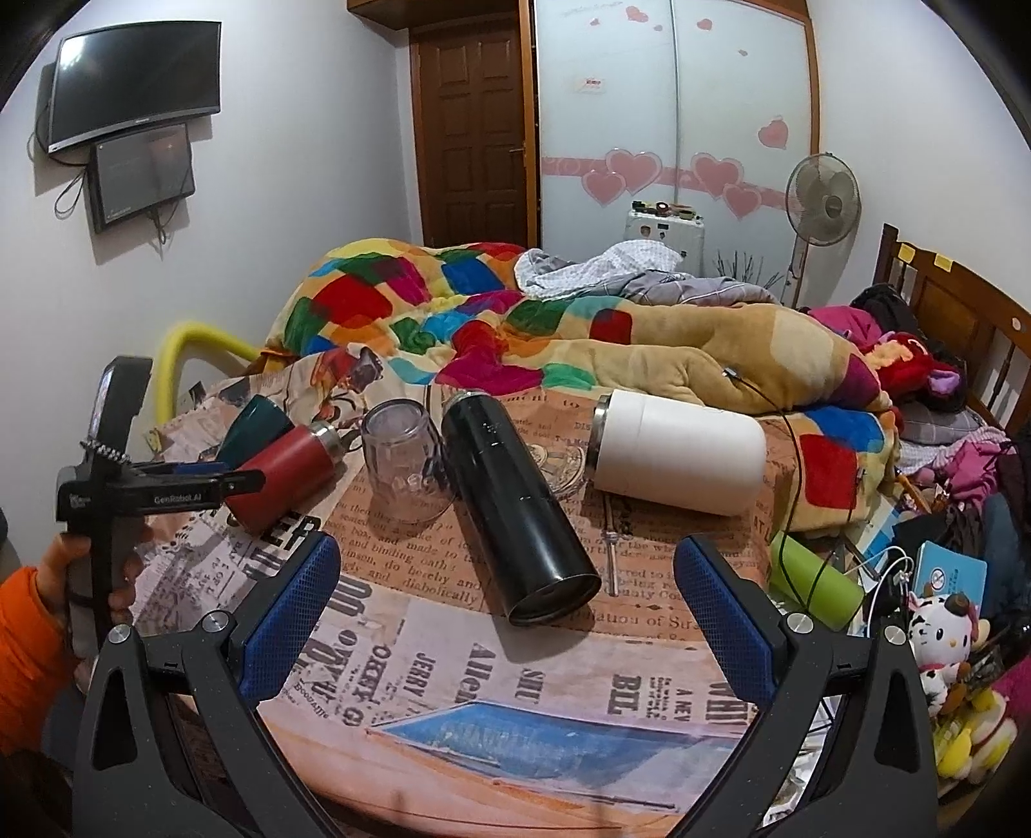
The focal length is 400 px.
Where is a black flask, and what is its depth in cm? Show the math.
Position in the image: (516, 503)
Endpoints: (474, 525), (550, 487)
Size in pixels = sqrt((550 - 474)^2 + (525 - 487)^2) = 85 px
True size ≈ 5.7 cm
Depth = focal length * true size / size in pixels = 400 * 5.7 / 85 = 26.8 cm
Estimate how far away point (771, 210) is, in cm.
149.9
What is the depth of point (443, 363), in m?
0.739
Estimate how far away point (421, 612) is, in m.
0.259
